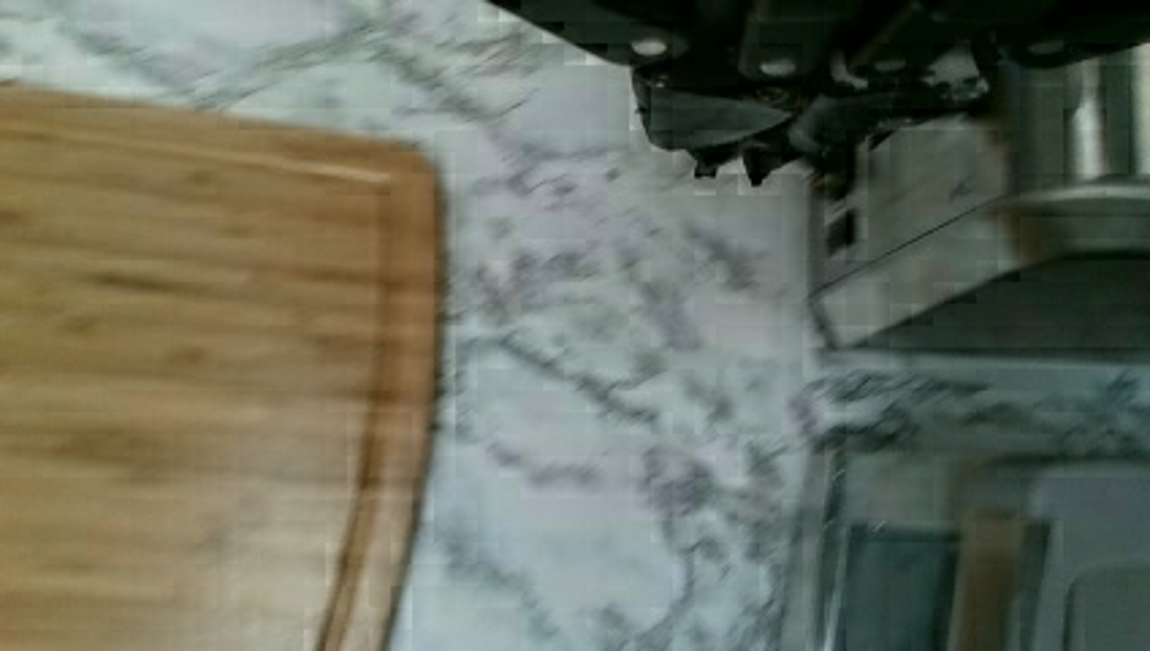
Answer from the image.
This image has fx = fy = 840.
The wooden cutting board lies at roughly 37.2cm from the camera.
